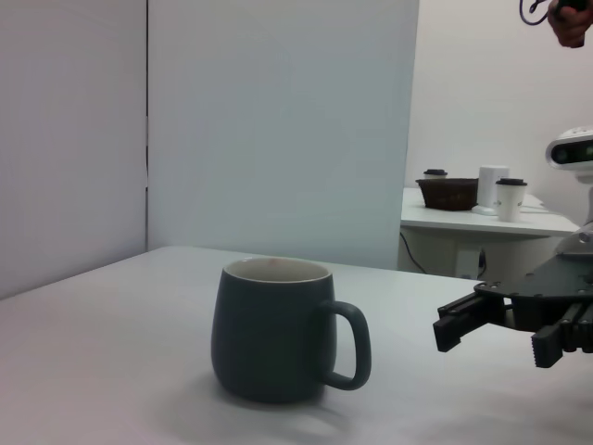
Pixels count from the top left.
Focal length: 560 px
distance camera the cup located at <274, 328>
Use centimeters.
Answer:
38.6 cm.
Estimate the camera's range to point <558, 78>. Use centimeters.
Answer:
240.5 cm.
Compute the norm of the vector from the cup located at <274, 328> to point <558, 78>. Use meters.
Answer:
2.420 m.
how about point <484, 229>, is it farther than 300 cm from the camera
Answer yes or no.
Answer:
No.
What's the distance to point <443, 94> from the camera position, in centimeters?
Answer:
256.7 cm.
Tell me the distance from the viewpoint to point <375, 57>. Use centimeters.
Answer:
76.5 cm.
